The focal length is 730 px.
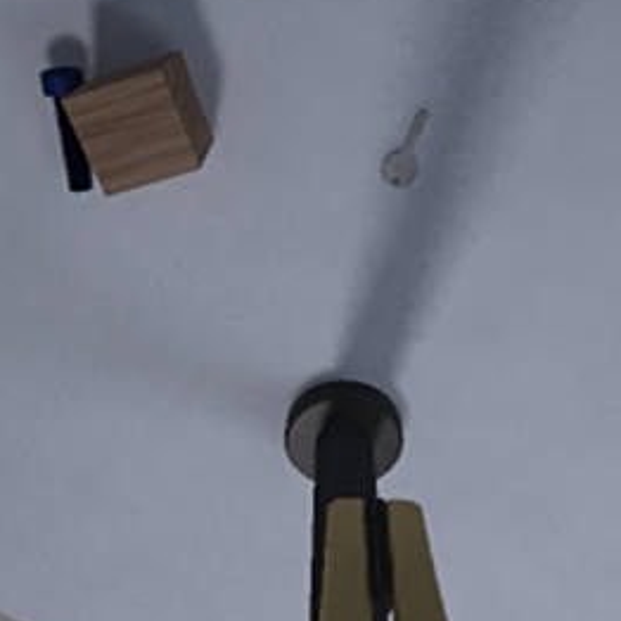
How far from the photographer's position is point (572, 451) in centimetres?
57.3

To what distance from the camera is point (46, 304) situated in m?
0.521

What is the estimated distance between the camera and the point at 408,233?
48.7 centimetres

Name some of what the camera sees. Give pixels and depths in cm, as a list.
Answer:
- key (404, 157): 45.8 cm
- bolt (69, 145): 44.5 cm
- block (141, 124): 39.7 cm

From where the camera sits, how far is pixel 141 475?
0.596m

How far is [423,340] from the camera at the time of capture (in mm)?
527

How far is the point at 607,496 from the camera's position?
595mm

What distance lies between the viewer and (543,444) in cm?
57.0
